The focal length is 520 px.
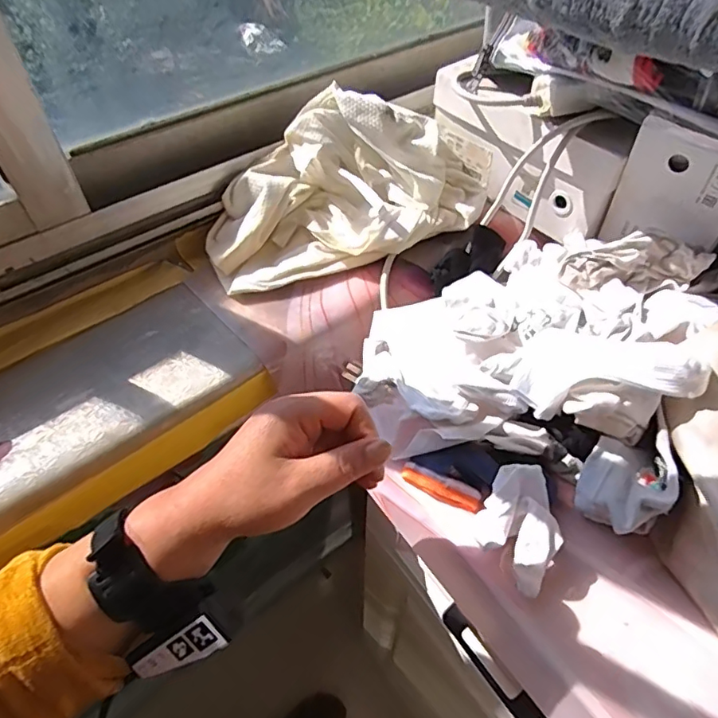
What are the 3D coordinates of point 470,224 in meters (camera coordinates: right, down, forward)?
(0.129, -0.157, 0.608)

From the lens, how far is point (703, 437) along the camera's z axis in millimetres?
375

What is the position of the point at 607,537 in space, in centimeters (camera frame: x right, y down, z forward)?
(19.6, 14.1, 41.1)

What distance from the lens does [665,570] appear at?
0.396 meters

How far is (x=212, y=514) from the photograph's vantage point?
29.3 cm

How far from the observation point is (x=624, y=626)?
1.232ft

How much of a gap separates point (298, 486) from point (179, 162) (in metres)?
0.439

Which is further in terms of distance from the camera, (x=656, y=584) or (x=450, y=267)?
(x=450, y=267)

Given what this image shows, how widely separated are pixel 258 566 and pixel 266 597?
0.321ft

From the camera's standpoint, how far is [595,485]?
0.400 metres

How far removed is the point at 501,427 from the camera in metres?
0.444

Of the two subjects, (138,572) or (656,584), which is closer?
(138,572)

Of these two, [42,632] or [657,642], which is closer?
[42,632]

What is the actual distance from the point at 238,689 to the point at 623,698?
1111 mm

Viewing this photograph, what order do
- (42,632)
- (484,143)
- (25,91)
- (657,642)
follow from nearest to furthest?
(42,632) < (657,642) < (25,91) < (484,143)

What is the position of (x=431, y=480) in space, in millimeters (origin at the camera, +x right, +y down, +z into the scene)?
(59, 100, 429)

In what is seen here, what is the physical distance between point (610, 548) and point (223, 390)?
1.156 feet

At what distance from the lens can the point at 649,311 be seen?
464 mm

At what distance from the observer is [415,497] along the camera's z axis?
43.3 cm

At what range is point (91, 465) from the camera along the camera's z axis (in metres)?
0.431

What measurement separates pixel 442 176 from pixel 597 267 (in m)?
0.218

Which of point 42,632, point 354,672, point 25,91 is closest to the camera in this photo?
point 42,632

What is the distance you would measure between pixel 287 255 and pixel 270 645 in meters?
1.071
